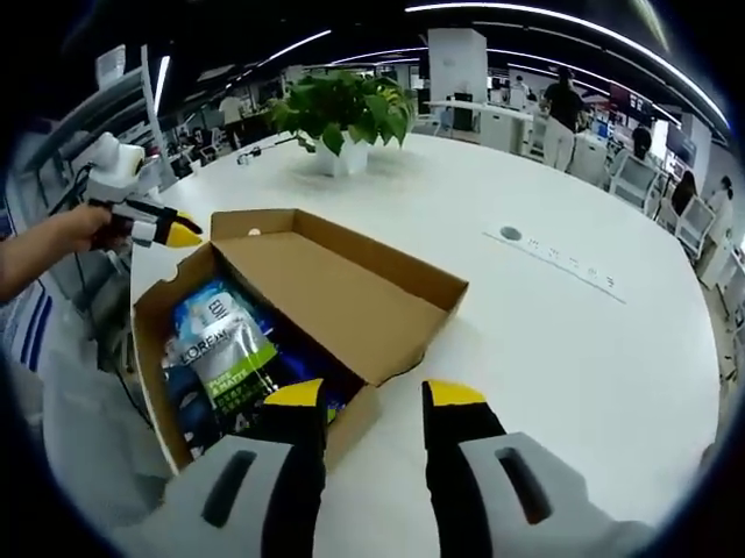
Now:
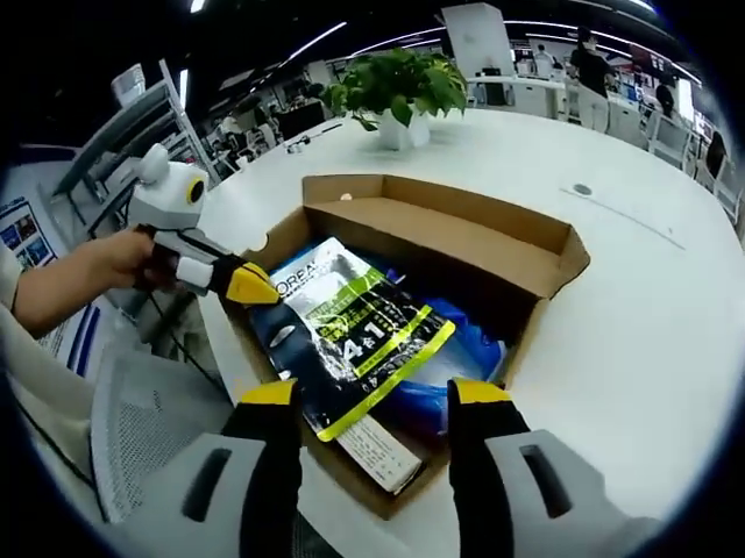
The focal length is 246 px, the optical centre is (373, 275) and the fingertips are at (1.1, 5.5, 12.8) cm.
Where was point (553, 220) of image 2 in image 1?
[448, 276]
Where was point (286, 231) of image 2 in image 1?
[194, 265]
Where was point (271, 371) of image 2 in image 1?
[164, 397]
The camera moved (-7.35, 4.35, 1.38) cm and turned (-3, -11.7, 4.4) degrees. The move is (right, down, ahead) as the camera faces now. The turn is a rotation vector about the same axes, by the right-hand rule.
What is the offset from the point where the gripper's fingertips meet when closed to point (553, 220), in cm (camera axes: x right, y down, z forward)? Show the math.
Same point in image 1: (448, 276)
Lens distortion: too large to triangulate
Depth by eye ~ 21.9 cm
Right of the camera ~ 20.4 cm
Down from the camera ~ -6.2 cm
From the fingertips = (right, down, depth) - fingertips = (20.4, -6.2, 21.9) - (1.1, 5.5, 12.8) = (19.3, -11.7, 9.1) cm
Between the fingers? no
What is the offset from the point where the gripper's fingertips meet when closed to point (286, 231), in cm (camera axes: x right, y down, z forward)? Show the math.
Same point in image 1: (194, 265)
Lens distortion: too large to triangulate
Depth by eye ~ 29.8 cm
Right of the camera ~ -11.1 cm
Down from the camera ~ -5.5 cm
From the fingertips = (right, down, depth) - fingertips = (-11.1, -5.5, 29.8) - (1.1, 5.5, 12.8) = (-12.2, -11.0, 17.0) cm
Between the fingers? no
